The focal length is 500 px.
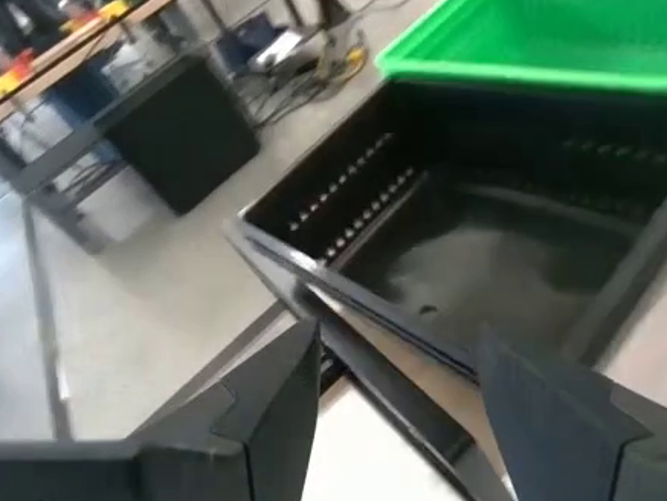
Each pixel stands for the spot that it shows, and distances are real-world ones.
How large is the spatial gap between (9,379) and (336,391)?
258.5 cm

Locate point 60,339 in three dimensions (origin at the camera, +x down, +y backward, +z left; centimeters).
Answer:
(43.4, -244.4, 132.6)

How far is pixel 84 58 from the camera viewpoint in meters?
2.493

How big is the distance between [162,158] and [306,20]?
55.11 inches

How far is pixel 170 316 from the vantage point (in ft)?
7.111

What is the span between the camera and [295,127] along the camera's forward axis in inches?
110.53

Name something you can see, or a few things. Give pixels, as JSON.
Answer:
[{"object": "black basket", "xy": [475, 249]}]

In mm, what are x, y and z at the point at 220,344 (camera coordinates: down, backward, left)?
(357, -1899, 428)

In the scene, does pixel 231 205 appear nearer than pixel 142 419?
No

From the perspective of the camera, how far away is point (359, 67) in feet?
9.603

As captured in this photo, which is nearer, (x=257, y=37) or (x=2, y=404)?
(x=2, y=404)

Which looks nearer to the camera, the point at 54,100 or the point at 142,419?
the point at 142,419

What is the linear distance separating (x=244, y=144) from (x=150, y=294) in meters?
0.930

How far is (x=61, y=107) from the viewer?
2600 millimetres

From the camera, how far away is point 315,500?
35.1 centimetres

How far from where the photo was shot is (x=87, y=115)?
2607mm

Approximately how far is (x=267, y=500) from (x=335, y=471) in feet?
1.044

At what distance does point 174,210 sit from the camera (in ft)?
8.722
